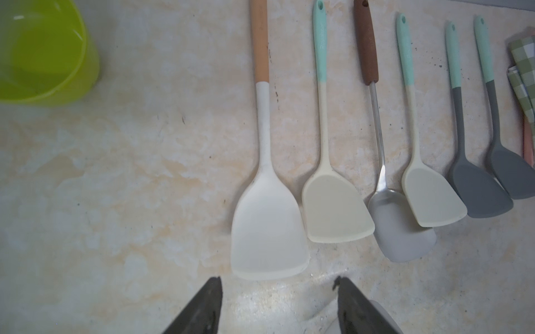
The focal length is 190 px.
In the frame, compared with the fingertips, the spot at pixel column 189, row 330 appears lower.
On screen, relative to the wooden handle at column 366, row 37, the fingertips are lower.
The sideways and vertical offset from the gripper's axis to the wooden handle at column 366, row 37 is 13.4 centimetres to the right and 13.5 centimetres up.
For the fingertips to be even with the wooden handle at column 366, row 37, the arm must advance 26.4 centimetres.
